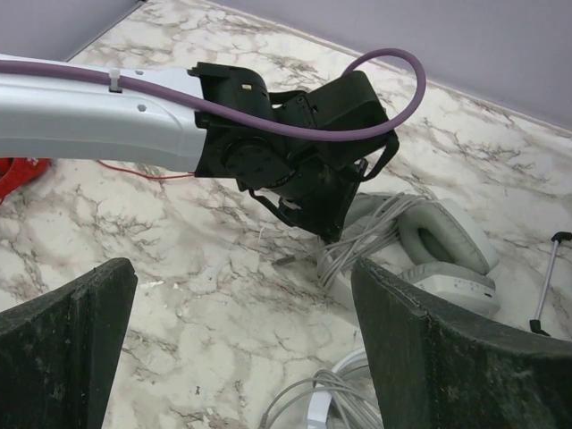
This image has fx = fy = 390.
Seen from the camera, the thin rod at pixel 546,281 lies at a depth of 0.511 m.
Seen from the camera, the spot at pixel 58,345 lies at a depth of 0.088 m.
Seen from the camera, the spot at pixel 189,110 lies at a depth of 0.262 m.
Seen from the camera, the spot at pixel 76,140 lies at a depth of 0.244 m.
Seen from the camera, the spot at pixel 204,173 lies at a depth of 0.299 m.
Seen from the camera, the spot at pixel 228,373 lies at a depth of 0.447 m.
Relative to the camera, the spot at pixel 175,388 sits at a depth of 0.437 m.
